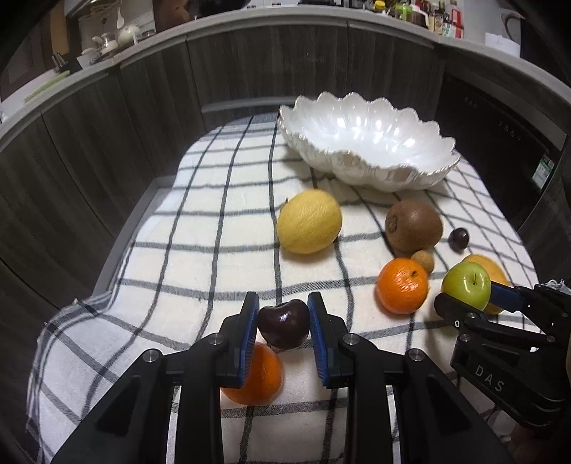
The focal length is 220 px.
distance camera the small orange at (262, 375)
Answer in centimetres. 11.6
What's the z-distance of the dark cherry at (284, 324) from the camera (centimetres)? 10.3
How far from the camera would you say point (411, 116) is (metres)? 0.320
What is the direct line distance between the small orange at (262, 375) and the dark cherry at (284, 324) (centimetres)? 4.4
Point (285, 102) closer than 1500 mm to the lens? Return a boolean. true
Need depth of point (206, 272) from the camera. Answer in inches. 8.1
